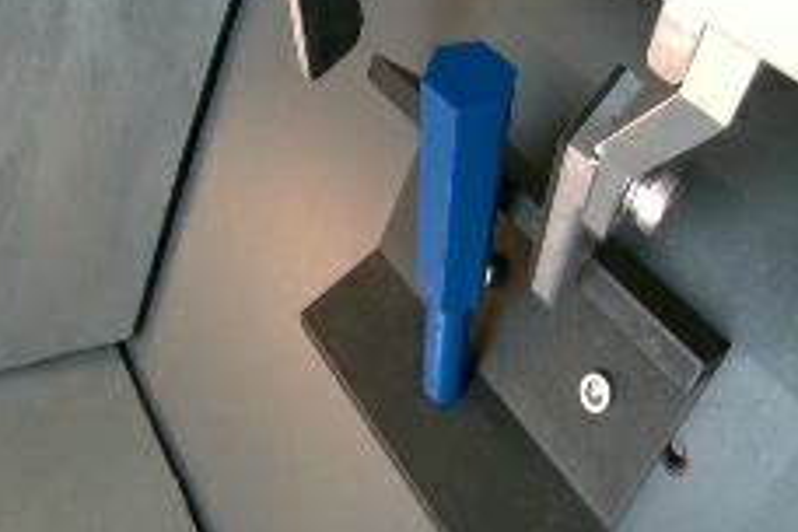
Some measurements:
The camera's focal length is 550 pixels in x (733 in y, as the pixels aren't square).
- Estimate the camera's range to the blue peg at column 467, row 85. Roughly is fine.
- 5 inches
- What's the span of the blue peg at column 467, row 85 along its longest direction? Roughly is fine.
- 4 inches
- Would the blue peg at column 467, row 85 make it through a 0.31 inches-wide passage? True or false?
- false
